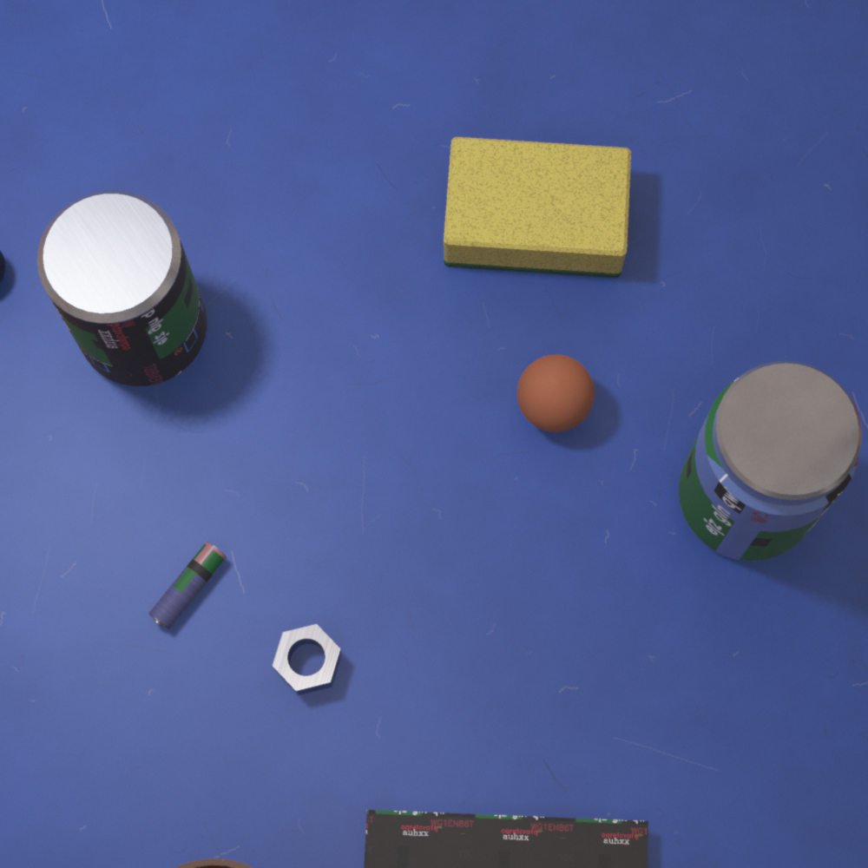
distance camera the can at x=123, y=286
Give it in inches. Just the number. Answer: 35
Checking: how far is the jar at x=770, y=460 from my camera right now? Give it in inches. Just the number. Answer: 33
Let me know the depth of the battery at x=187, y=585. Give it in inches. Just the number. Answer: 37
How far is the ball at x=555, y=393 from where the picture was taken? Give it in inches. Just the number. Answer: 37
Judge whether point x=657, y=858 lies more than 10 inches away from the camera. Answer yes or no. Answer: Yes
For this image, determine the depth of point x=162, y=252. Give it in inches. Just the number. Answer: 35
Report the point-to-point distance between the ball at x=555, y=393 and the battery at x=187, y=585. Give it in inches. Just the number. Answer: 9
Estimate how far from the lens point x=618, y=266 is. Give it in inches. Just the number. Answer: 39
